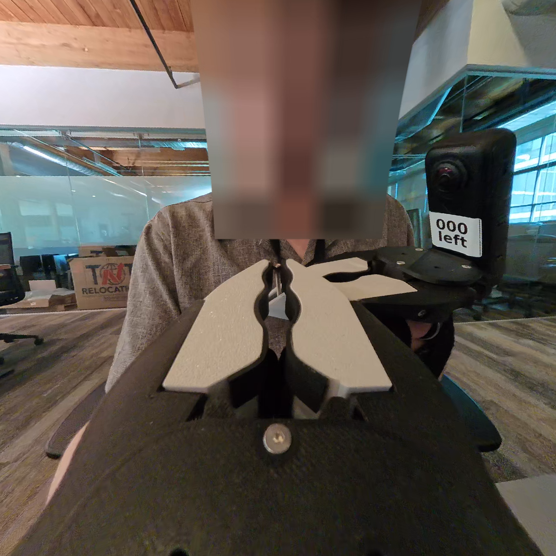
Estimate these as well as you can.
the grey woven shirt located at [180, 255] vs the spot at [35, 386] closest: The grey woven shirt located at [180, 255]
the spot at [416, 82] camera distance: 2.67 m
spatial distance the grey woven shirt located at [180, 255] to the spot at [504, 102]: 5.04 m
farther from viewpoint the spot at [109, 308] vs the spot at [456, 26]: The spot at [109, 308]
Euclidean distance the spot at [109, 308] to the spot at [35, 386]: 1.97 m
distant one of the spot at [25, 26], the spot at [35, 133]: The spot at [35, 133]
